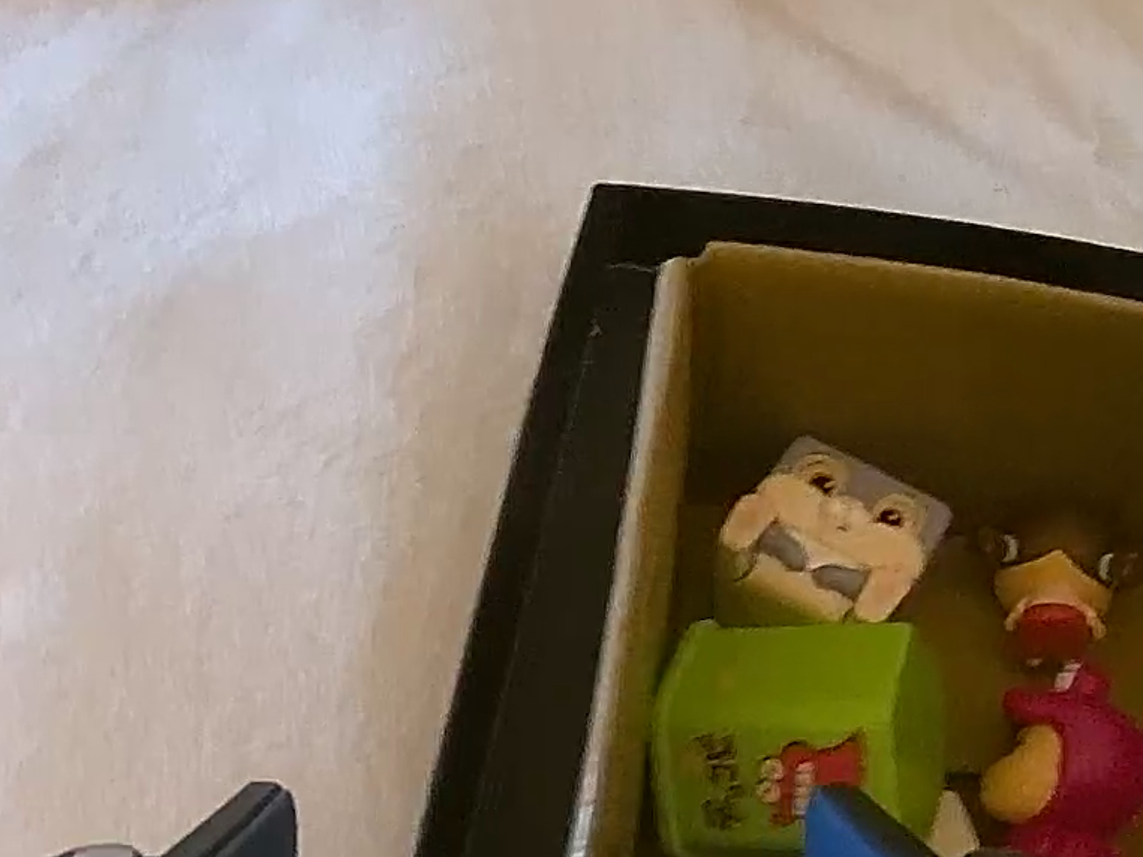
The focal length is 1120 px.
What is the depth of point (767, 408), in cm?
26.5
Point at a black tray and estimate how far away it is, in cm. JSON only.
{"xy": [508, 679], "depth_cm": 28.8}
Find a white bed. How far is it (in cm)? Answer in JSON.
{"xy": [44, 289], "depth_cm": 39.9}
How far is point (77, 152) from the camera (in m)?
0.450
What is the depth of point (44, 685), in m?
0.302
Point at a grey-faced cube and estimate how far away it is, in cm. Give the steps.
Pixel: (830, 537)
Opposite edges: (730, 508), (907, 598)
Size in pixels = sqrt((907 - 730)**2 + (598 - 508)**2) = 199 px
Real size ~ 4.6 cm
Distance from the camera = focal length * real size / size in pixels = 1120 * 4.6 / 199 = 25.9 cm
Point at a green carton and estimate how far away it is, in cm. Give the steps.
Pixel: (778, 739)
Opposite edges: (797, 853), (800, 627)
Size in pixels = sqrt((800 - 797)**2 + (853 - 627)**2) = 226 px
Real size ~ 4.6 cm
Distance from the camera = focal length * real size / size in pixels = 1120 * 4.6 / 226 = 22.8 cm
